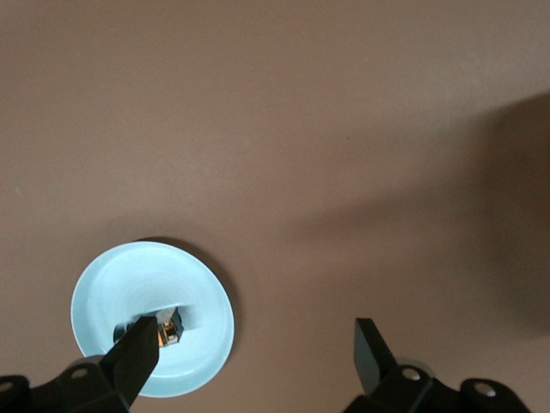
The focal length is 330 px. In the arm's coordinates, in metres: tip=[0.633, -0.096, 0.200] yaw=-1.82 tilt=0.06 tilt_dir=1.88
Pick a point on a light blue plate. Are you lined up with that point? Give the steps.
Light blue plate: pixel (140, 277)
Going straight down, the gripper lands at: (277, 245)
Error right in the image ≈ -0.154 m
Error up in the image ≈ -0.035 m
Image right, in the arm's axes = (cos(yaw), sin(yaw)) = (cos(-1.82), sin(-1.82)) = (-0.247, -0.969)
Image up, in the arm's axes = (-sin(yaw), cos(yaw)) = (0.969, -0.247)
Move = error right × image right + error up × image up = -0.154 × (-0.247, -0.969) + (-0.035) × (0.969, -0.247) = (0.004, 0.158) m
New position = tip + move = (0.633, -0.096) + (0.004, 0.158) = (0.637, 0.062) m
Length of the move = √(0.004² + 0.158²) = 0.158 m
Lined up (within 0.02 m)? 0.158 ≥ 0.02, so no
